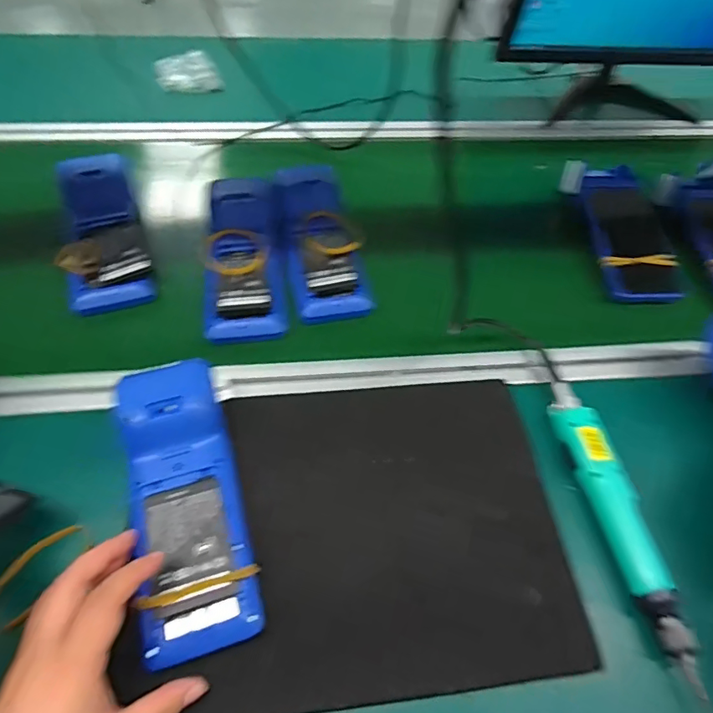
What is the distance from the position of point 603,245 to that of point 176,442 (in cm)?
51.9

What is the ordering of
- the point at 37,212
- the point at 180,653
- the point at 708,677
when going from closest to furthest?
1. the point at 180,653
2. the point at 708,677
3. the point at 37,212

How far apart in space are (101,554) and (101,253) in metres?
0.346

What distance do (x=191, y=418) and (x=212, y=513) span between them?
3.06 inches

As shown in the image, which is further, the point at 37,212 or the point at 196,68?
the point at 37,212

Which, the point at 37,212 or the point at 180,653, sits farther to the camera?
the point at 37,212

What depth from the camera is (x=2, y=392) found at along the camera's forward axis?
0.481 m

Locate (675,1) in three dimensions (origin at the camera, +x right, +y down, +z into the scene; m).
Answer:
(0.468, -0.522, 0.740)

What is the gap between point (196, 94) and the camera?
2.678 ft

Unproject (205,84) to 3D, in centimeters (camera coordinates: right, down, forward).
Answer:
(-24.3, -43.7, 81.1)

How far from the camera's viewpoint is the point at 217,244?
57.8 cm

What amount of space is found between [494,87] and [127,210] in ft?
1.991

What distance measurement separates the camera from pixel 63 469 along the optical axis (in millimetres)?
450

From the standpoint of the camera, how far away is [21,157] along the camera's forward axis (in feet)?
2.910

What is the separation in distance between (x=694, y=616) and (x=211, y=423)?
0.462 m

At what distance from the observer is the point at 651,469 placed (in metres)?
0.535

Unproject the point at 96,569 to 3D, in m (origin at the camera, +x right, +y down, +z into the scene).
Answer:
(-0.176, 0.144, 0.346)

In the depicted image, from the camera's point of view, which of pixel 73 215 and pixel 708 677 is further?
pixel 73 215

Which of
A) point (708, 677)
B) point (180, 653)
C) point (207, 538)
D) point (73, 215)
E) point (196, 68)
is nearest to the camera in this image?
point (180, 653)

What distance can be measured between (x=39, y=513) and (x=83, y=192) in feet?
1.225

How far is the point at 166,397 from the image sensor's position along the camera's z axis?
41.5 centimetres

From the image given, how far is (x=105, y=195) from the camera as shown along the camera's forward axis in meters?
0.612

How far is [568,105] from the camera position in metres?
0.827
